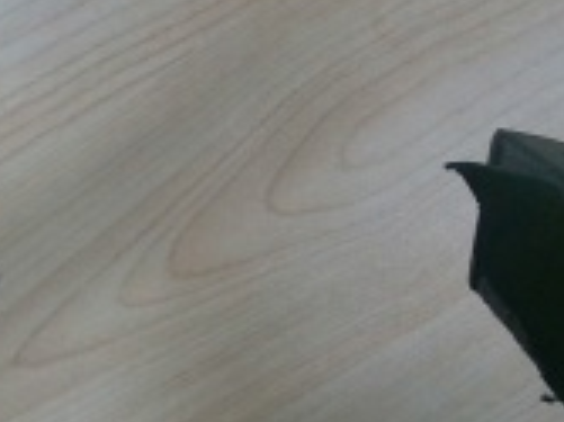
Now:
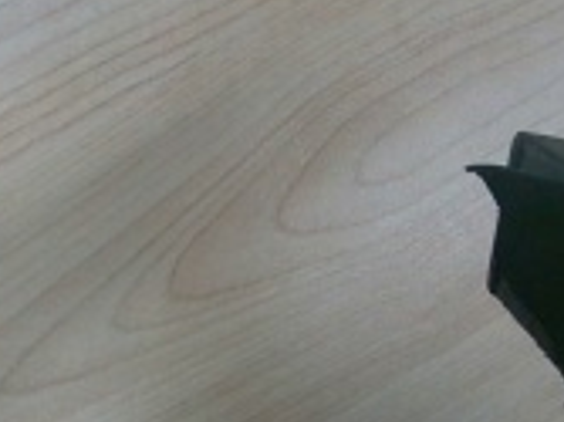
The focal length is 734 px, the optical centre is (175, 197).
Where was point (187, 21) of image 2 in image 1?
[181, 21]
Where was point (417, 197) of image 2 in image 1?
[397, 179]
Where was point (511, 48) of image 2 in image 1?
[482, 40]
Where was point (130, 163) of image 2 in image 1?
[131, 152]
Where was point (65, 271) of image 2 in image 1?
[73, 252]
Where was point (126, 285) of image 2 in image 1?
[129, 264]
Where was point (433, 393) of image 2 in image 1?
[417, 361]
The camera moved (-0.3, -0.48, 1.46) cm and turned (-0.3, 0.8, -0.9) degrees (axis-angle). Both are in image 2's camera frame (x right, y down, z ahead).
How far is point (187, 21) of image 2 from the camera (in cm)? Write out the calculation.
Match in image 1: (181, 21)
Lens distortion: small
Without the rotation = (181, 21) rotated by (0.3, -0.8, 0.9) degrees = (174, 17)
Parallax in x = 174 - 187 = -13 px
Pixels from centre = 174 - 175 = -1 px
Depth = (focal length × move right - pixels from centre × move ahead) / parallax = (734 × (-0.3) - (-1) × 1.46) / (-13) = (-220.2 - (-1.46)) / (-13) = -218.74 / (-13) = 16.8 cm
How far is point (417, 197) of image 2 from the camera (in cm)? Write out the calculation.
Match in image 1: (397, 179)
Lens distortion: small
Without the rotation = (397, 179) rotated by (0.3, -0.8, 0.9) degrees = (386, 179)
Parallax in x = 386 - 417 = -31 px
Pixels from centre = 386 - 175 = 211 px
Depth = (focal length × move right - pixels from centre × move ahead) / parallax = (734 × (-0.3) - 211 × 1.46) / (-31) = (-220.2 - 308.06) / (-31) = -528.26 / (-31) = 17.0 cm
